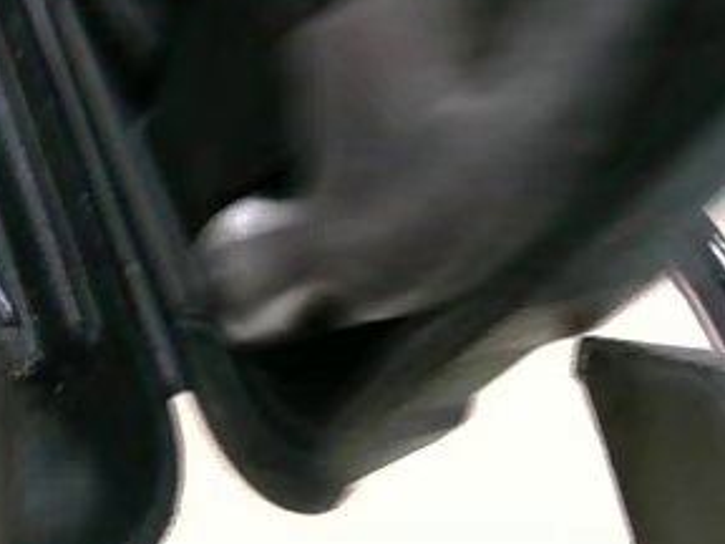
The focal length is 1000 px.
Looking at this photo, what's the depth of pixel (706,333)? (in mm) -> 478 mm
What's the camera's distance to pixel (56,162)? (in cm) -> 17.1 cm
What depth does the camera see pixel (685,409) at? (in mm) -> 87 mm
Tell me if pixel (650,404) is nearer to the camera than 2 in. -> No
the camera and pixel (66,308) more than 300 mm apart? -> No
